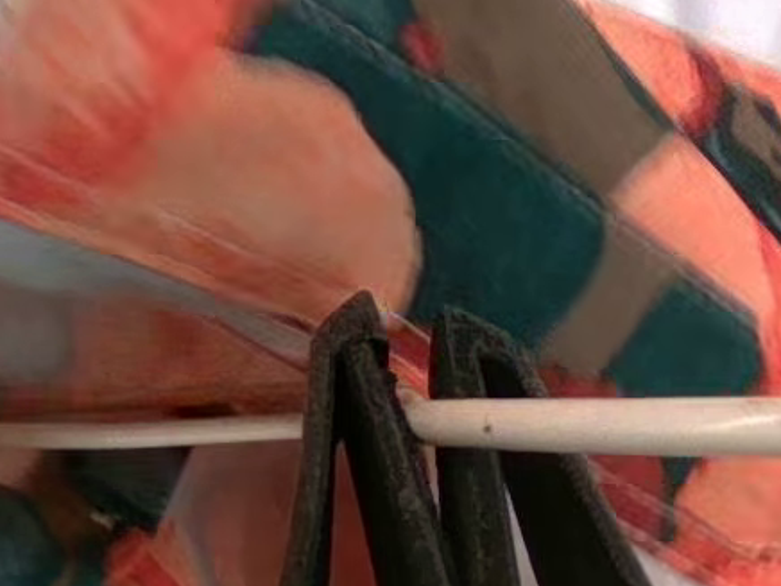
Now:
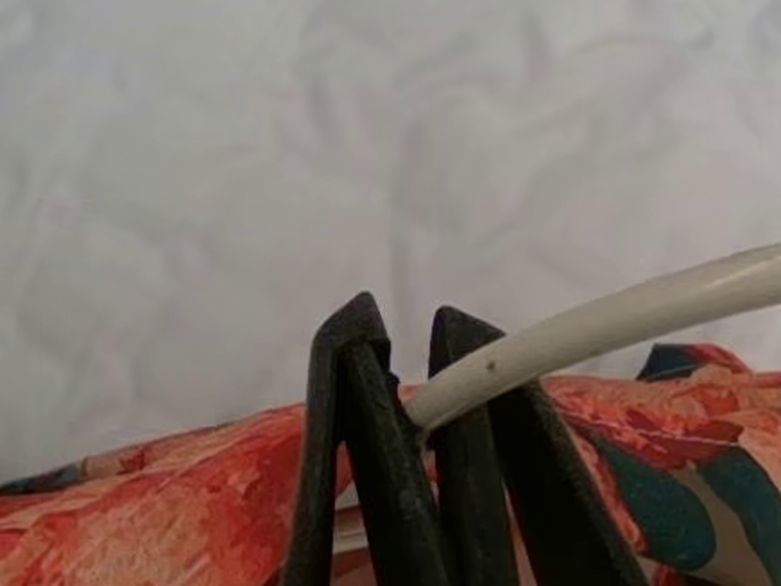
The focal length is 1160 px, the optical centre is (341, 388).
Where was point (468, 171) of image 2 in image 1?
out of view
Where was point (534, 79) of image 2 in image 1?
out of view
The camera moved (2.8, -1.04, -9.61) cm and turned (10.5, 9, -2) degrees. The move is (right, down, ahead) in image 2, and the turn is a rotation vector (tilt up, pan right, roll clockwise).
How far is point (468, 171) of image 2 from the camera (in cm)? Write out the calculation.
Match in image 1: out of view, so can't triangulate
Estimated depth ≈ 51.4 cm
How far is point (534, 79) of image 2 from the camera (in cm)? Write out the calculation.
Match in image 1: out of view, so can't triangulate
Estimated depth ≈ 52.1 cm
